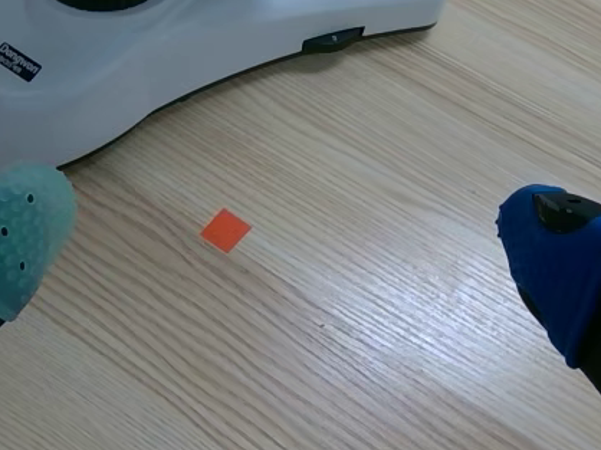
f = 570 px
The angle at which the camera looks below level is 64°.
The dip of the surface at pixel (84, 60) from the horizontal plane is 24°.
